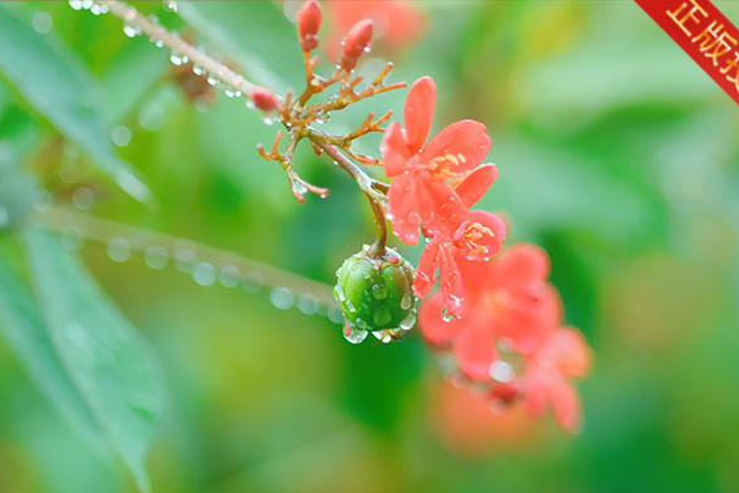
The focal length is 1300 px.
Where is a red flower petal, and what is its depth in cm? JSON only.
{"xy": [419, 113], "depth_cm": 15.9}
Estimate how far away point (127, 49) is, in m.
0.23
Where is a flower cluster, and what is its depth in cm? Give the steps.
Position in the image: (439, 192)
Opposite edges: (422, 80), (460, 313)
Size in pixels = √((460 - 422)² + (313 - 80)²) = 236 px
True size ≈ 2.9 cm
Depth = focal length · true size / size in pixels = 1300 · 2.9 / 236 = 16.0 cm
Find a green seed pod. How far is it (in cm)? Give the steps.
Position in the image: (375, 293)
Opposite edges: (361, 341), (387, 249)
Size in pixels = √((387 - 361)² + (341 - 249)²) = 96 px
True size ≈ 1.2 cm
Depth = focal length · true size / size in pixels = 1300 · 1.2 / 96 = 16.2 cm
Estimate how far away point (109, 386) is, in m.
0.20
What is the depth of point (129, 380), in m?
0.20
